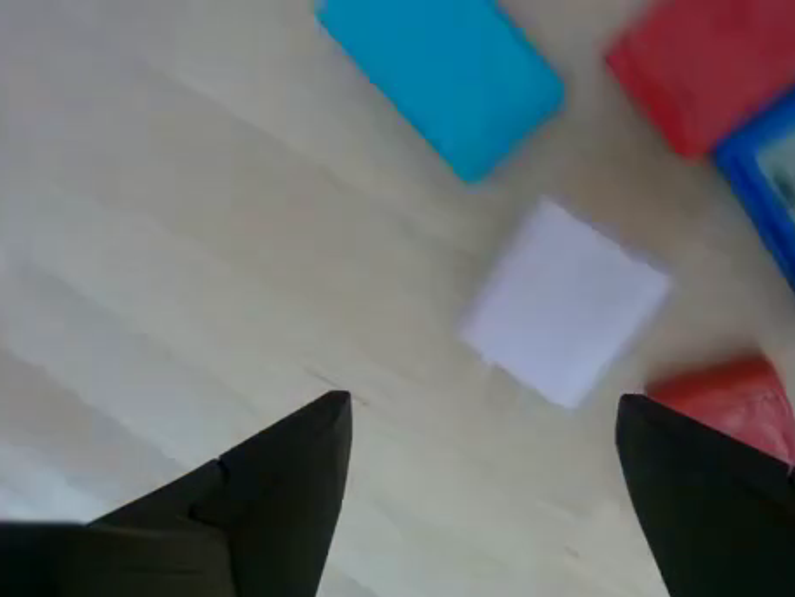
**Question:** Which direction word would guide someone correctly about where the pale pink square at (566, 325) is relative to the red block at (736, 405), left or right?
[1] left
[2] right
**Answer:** [1] left

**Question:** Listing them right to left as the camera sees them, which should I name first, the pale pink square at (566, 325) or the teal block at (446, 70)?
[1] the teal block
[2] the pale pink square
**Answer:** [2] the pale pink square

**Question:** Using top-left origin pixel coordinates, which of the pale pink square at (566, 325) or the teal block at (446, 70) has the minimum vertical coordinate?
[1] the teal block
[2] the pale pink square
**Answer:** [1] the teal block

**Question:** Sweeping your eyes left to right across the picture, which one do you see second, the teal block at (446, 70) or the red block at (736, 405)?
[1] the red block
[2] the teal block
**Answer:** [1] the red block

